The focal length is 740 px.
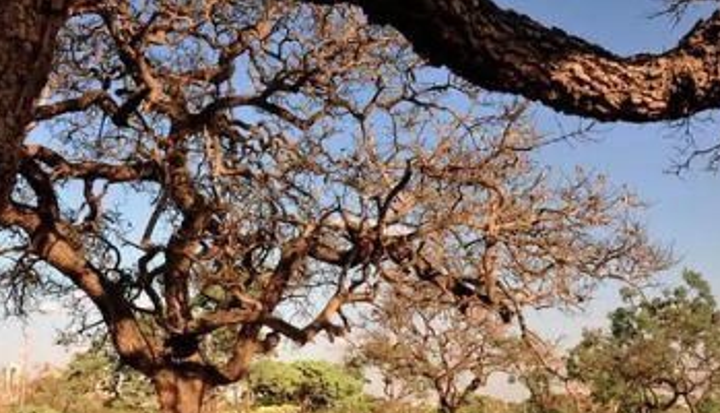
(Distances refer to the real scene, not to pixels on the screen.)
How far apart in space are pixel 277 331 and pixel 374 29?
152 inches

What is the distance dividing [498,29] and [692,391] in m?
30.2

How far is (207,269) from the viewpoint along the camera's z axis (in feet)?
32.2

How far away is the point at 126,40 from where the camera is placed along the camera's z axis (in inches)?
298

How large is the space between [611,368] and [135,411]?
138ft

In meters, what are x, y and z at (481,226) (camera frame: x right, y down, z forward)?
(1.20, 0.21, 7.82)

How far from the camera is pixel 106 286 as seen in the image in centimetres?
877

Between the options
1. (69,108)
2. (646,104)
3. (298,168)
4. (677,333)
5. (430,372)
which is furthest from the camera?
(677,333)

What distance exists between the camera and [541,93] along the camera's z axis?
249cm

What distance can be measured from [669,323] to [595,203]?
25418 millimetres

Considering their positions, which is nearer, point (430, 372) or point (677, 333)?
point (430, 372)

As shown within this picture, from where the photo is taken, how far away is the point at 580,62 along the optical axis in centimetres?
251

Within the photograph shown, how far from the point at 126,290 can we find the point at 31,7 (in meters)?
7.93

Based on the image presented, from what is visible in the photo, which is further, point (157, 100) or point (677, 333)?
point (677, 333)

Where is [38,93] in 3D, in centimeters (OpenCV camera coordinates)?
(-88, -31, 193)

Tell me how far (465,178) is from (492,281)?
2.51 metres

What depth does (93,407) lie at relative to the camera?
60236 mm

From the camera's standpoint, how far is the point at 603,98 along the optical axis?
8.24ft

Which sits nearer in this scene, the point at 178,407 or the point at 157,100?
the point at 157,100

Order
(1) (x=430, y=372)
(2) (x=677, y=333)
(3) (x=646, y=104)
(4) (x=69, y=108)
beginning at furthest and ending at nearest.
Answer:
1. (2) (x=677, y=333)
2. (1) (x=430, y=372)
3. (4) (x=69, y=108)
4. (3) (x=646, y=104)

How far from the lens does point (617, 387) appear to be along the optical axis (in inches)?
1328

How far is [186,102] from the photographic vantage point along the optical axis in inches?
333

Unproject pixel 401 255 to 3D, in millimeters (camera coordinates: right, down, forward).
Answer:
(434, 560, 8586)
